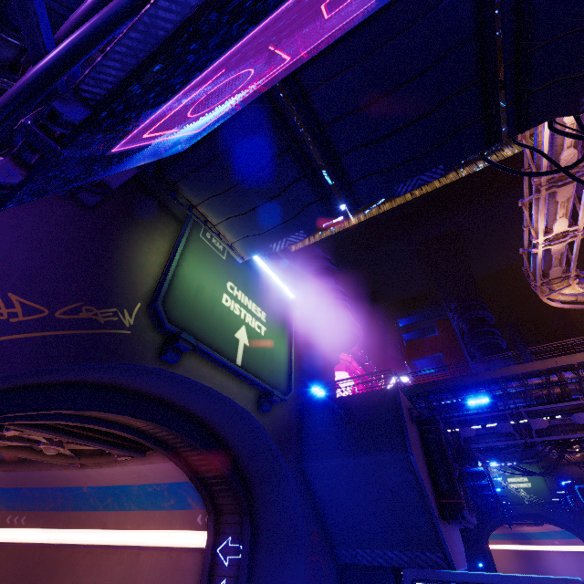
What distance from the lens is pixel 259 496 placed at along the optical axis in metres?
13.3

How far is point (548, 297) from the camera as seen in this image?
24812 mm

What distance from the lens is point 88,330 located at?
729 centimetres

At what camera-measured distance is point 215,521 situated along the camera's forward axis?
1398 centimetres

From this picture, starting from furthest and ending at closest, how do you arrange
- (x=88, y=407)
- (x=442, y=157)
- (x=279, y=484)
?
(x=279, y=484) → (x=88, y=407) → (x=442, y=157)

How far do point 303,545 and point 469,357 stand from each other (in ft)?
198

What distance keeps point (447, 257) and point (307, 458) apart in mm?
73436

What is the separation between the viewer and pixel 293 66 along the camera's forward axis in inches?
206

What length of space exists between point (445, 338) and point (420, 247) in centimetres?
2438

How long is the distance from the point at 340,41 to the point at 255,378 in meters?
10.3

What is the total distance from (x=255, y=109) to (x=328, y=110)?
5.69 ft

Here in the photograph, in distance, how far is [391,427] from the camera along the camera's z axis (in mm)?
12352

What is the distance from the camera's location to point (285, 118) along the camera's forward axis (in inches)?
275

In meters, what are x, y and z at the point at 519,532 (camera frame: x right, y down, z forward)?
(46.85, 49.48, 60.09)

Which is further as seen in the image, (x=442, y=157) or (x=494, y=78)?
(x=442, y=157)

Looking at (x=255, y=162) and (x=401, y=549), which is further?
(x=401, y=549)

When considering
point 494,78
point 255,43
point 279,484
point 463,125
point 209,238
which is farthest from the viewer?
point 279,484

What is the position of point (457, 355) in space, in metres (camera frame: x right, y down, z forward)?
(39.84, 15.26, 70.25)

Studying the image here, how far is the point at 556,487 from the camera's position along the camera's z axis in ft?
144

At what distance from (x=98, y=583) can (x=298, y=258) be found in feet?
72.0

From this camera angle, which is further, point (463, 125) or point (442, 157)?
point (442, 157)

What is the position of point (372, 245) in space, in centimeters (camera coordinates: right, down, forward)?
(2185, -1247, 7900)

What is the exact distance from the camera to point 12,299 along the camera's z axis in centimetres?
617
